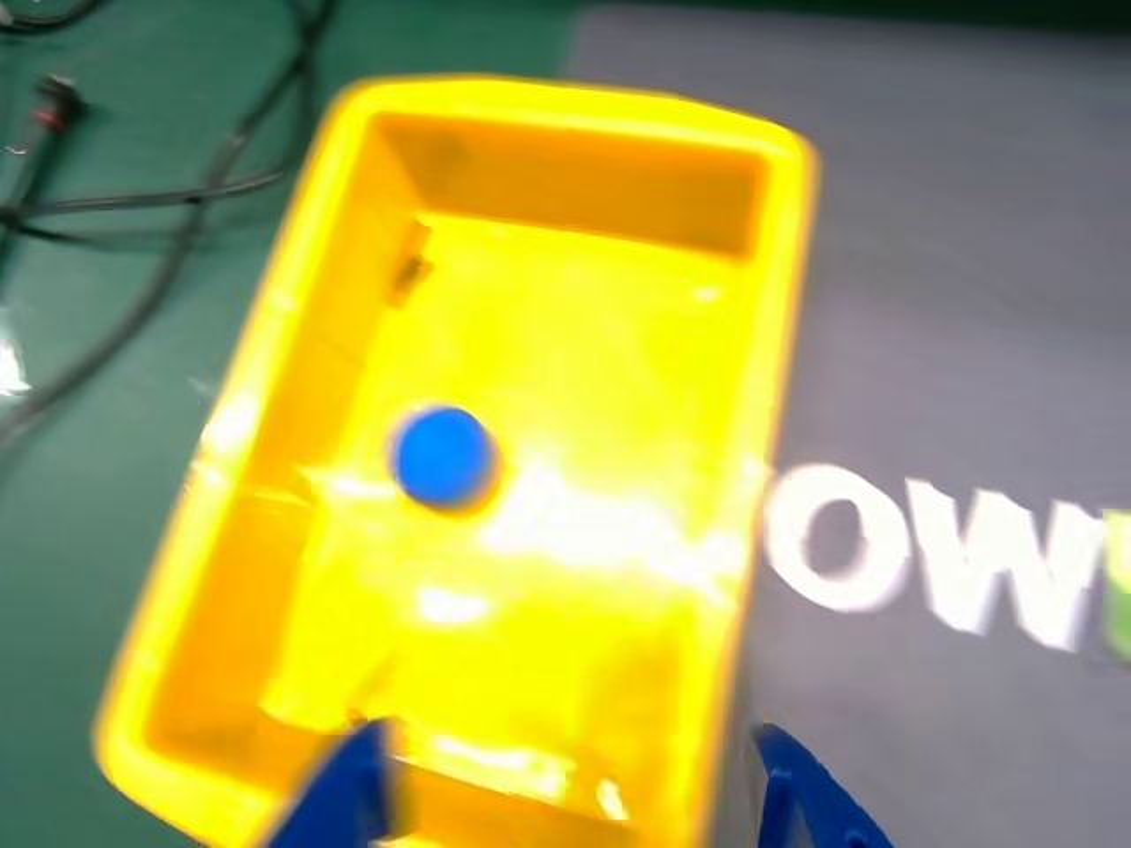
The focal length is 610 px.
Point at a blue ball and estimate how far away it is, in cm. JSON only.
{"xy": [442, 451], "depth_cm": 19.0}
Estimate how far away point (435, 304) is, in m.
0.22
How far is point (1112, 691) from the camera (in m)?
0.17
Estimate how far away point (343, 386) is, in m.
0.21
